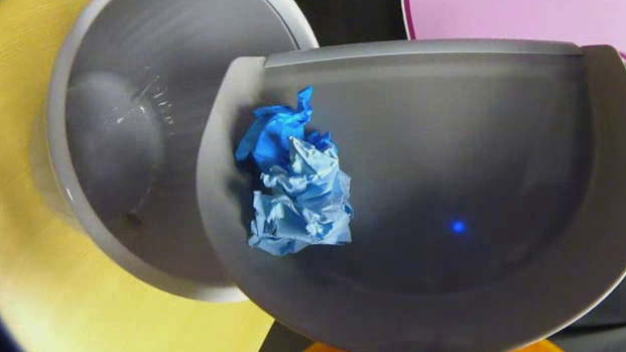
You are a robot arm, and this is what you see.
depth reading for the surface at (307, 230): 13.6 cm
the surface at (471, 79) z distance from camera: 14.0 cm
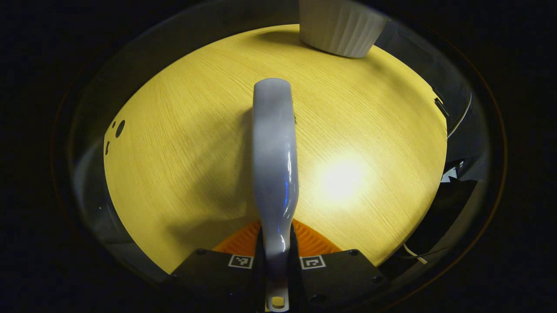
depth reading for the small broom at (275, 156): 8.9 cm
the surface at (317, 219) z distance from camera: 15.2 cm
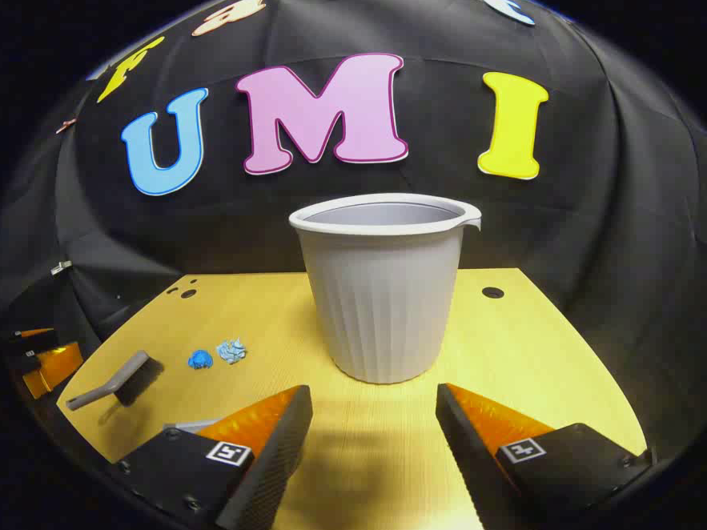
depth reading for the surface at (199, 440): 6.2 cm
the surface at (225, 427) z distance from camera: 8.4 cm
